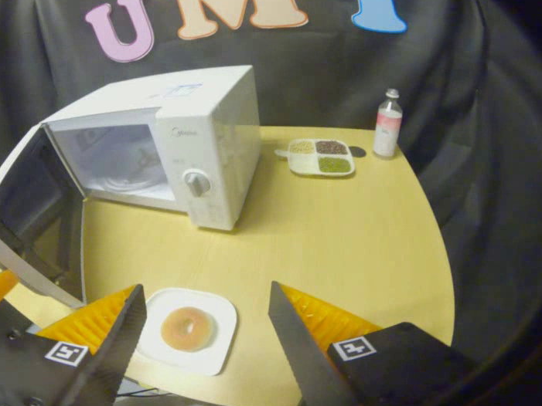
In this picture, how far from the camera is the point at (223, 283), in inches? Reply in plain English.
The camera sees the point at (223, 283) at a depth of 13.9 inches.
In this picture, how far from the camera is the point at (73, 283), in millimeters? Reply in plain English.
In camera coordinates, the point at (73, 283) has a depth of 291 millimeters.
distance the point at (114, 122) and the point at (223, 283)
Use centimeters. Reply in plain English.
Measured point to point, the point at (114, 122) and the point at (223, 283) are 33.6 centimeters apart.
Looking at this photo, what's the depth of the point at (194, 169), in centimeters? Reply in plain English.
The point at (194, 169) sits 32.7 centimeters from the camera.
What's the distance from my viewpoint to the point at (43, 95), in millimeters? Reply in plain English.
The point at (43, 95) appears at a camera distance of 565 millimeters.
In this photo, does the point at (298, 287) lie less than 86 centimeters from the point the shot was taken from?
Yes
